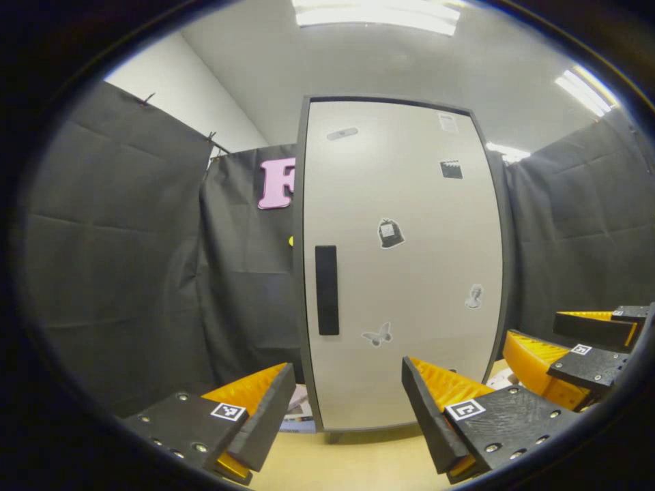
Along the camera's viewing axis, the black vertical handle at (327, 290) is 37.0cm out.
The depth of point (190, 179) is 113.1cm.
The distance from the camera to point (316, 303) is 37.5cm.
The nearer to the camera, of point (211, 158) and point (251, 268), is point (251, 268).
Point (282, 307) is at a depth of 108.9cm.
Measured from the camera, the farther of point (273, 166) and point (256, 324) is point (273, 166).
